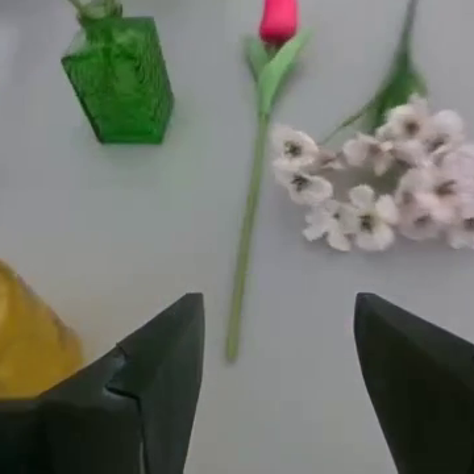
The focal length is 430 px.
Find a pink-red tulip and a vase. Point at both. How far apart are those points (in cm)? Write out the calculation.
Pink-red tulip: pixel (281, 19), depth ≈ 36.0 cm
Vase: pixel (113, 63), depth ≈ 27.0 cm
Difference across the image ≈ 13.8 cm
Depth difference = 36.0 − 27.0 = 9.0 cm
Distance = √(difference across the image² + depth difference²) = √(13.8² + 9.0²) = 16.5 cm
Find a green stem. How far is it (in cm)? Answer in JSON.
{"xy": [242, 261], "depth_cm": 25.7}
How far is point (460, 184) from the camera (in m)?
0.226
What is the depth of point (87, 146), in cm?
32.9
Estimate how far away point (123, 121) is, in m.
0.296
